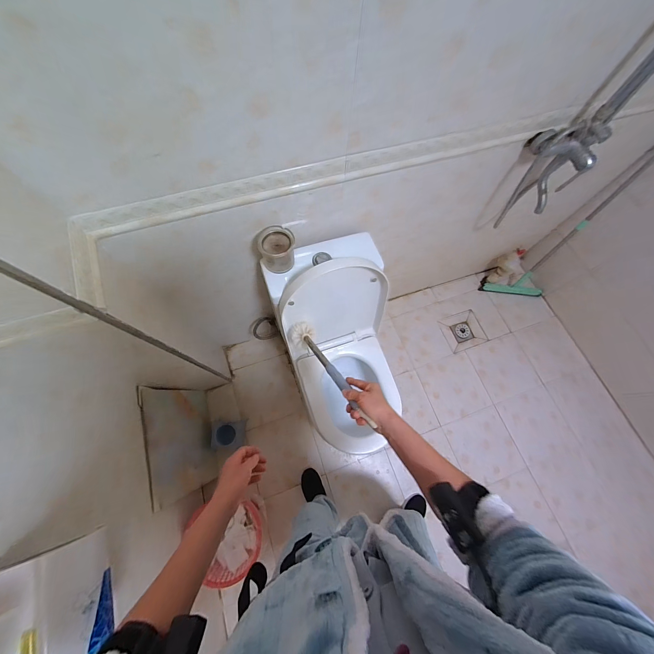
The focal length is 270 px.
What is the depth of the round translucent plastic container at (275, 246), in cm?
73.9
